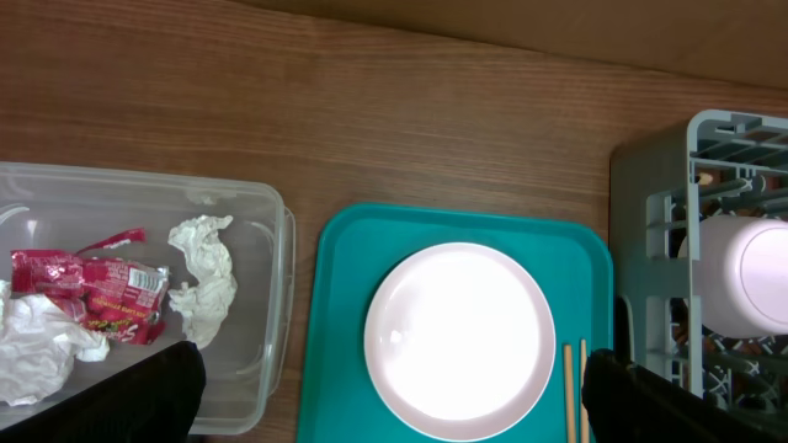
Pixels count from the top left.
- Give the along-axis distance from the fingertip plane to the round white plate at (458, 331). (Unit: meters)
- 0.24 m in the pointing direction.
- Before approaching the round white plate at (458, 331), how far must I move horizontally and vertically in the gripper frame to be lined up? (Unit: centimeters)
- To center the round white plate at (458, 331) on the tool axis, the gripper moves 6 cm to the right and 20 cm down.
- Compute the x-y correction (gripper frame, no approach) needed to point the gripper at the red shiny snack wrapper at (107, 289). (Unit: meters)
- It's 0.26 m to the left and 0.14 m down in the gripper's frame.
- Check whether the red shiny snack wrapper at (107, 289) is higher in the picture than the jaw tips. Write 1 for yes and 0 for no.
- 1.
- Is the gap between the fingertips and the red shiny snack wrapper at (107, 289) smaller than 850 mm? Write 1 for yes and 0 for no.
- 1
